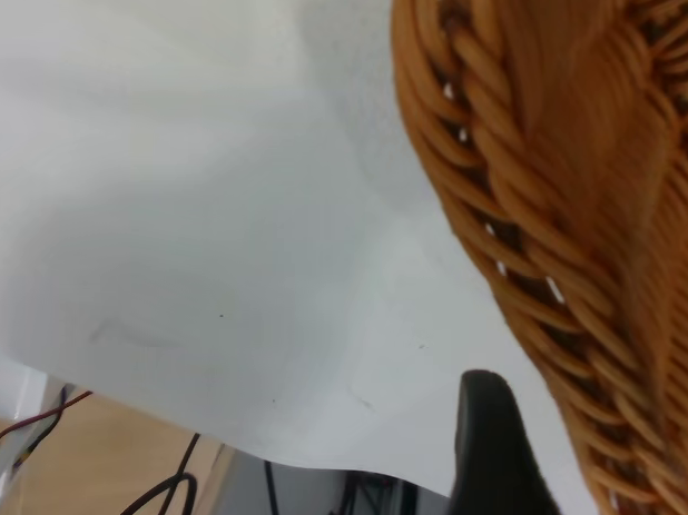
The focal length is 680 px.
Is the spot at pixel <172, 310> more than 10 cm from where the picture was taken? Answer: Yep.
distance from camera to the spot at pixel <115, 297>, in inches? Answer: 10.3 in.
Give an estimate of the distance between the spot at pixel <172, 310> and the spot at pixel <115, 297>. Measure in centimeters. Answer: 2.3 cm.
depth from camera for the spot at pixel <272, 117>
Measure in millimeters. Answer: 207 mm.
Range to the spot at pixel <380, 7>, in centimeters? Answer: 18.4 cm.
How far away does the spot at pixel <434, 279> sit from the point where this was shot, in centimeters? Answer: 23.0 cm.
